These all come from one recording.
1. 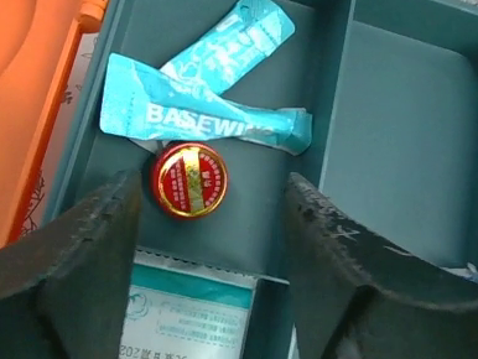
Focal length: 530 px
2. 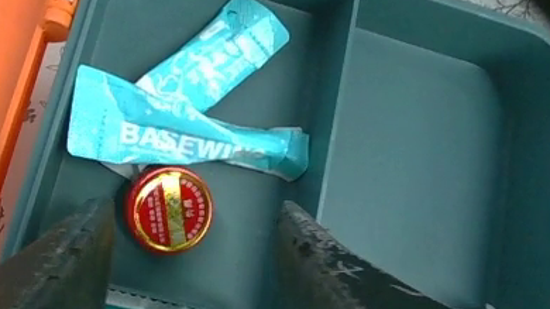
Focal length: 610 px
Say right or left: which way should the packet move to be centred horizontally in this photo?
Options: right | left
right
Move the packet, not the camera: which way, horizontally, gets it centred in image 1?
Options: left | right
right
